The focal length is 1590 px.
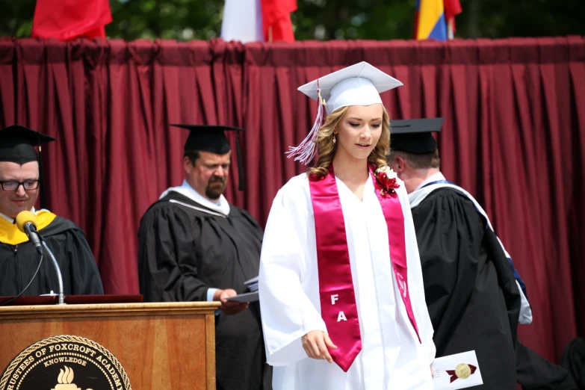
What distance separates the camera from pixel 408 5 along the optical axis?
25.2 meters

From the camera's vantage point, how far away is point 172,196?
11.3 meters

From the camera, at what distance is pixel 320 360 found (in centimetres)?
685

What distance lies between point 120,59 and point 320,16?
13437 mm

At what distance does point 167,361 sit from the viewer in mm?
7219

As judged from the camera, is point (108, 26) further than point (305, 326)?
Yes

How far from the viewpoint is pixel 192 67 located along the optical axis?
12.9 m

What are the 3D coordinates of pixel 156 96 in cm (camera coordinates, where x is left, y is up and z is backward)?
(109, 78, -1273)

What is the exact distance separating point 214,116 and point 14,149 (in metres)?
3.36

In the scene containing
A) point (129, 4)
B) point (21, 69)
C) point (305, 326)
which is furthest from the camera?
point (129, 4)

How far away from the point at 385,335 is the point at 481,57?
689cm

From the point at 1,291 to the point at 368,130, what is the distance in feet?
10.2

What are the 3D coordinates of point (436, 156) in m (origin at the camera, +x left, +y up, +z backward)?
(-0.87, 0.23, -9.62)

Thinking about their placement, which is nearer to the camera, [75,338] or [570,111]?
[75,338]

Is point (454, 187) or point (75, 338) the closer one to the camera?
point (75, 338)

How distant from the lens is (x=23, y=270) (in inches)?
372

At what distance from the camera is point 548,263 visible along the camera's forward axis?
13141mm

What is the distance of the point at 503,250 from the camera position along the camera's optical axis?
9.32m

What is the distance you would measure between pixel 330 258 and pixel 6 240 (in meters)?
3.23

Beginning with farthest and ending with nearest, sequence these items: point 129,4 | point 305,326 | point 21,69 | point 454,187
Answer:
1. point 129,4
2. point 21,69
3. point 454,187
4. point 305,326

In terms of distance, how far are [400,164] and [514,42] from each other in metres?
4.23

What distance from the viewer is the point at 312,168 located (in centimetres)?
730

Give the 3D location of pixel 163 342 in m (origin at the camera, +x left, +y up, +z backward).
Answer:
(0.58, -0.67, -7.23)
